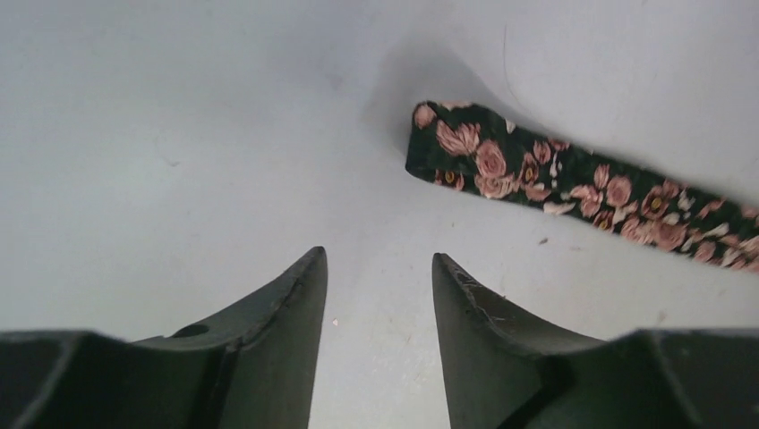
Should you shift left or right to be lined up with the fabric at 478,155?
Answer:
right
From the tips of the fingers, how far forward along the approach axis is the fabric at 478,155 in metres? Round it.
Answer:
0.08 meters
